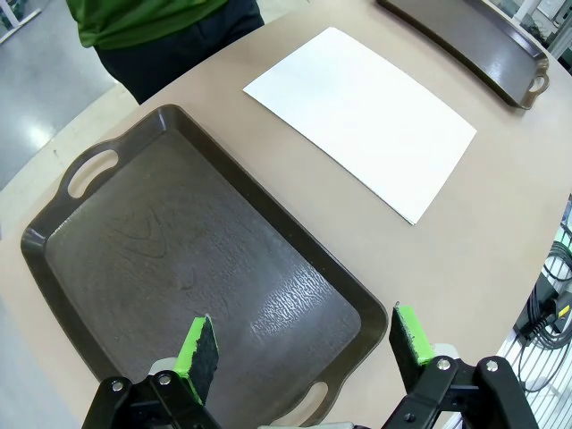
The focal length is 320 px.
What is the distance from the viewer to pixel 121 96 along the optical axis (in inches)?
57.01

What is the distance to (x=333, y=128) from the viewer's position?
1.377 feet

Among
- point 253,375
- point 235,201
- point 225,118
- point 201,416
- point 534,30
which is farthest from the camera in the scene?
point 534,30

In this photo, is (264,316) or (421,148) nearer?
(264,316)

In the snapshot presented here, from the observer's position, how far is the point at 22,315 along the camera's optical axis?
31.9cm

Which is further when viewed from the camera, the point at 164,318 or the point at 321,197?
the point at 321,197

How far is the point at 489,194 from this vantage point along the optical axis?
407 millimetres

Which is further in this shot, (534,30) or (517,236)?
(534,30)

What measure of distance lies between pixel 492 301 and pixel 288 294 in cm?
27.5

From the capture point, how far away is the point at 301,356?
329 mm

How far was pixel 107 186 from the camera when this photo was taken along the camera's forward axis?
0.38 m

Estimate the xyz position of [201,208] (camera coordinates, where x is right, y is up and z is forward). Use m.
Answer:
(-0.098, 0.012, 0.373)

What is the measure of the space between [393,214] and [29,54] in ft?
8.33

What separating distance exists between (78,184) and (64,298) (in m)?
0.15

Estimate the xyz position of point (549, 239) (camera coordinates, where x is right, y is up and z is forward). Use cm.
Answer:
(42.4, -3.3, 39.4)

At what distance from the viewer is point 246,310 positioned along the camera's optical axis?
1.118 feet

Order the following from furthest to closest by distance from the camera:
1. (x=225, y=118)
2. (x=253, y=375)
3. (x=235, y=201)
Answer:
(x=225, y=118) > (x=235, y=201) > (x=253, y=375)

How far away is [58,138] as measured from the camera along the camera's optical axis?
1.36m

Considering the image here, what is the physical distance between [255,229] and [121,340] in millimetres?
204

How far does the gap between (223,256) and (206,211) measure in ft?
0.19

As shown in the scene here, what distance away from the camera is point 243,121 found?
1.362ft

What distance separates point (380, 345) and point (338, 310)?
0.07m

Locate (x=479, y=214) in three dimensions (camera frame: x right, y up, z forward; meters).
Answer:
(0.273, 0.006, 0.397)
